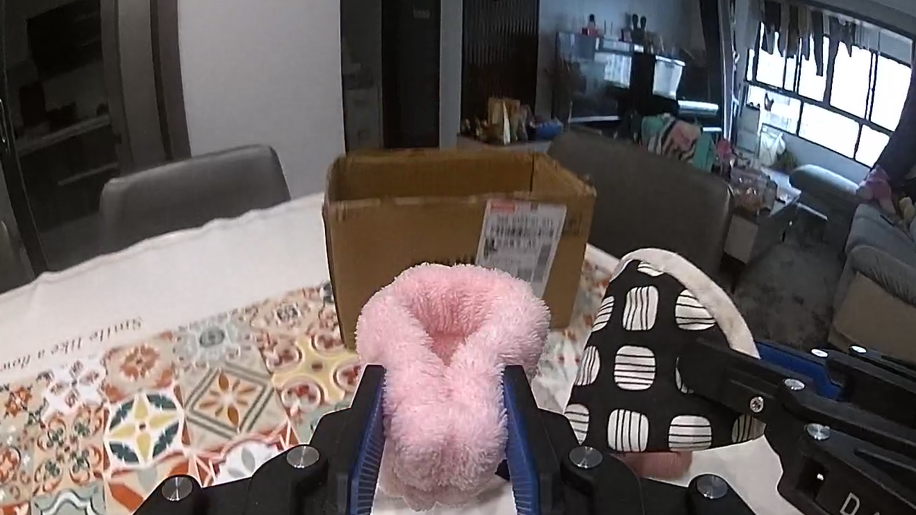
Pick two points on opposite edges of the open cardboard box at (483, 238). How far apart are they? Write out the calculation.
Physical span ≈ 23.1 cm
Opposite edges: (327, 253), (589, 228)
Span in the image = √((589 − 327)² + (253 − 228)²) = 263 px
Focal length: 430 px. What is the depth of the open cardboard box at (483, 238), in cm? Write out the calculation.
Depth = focal length × physical span / span in the image = 430 × 23.1 / 263 = 37.8 cm
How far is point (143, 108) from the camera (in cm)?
120.1
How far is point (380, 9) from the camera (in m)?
3.168
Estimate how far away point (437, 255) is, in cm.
35.9
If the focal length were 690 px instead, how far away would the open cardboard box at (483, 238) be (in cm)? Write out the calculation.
Depth = focal length × physical span / span in the image = 690 × 23.1 / 263 = 60.6 cm
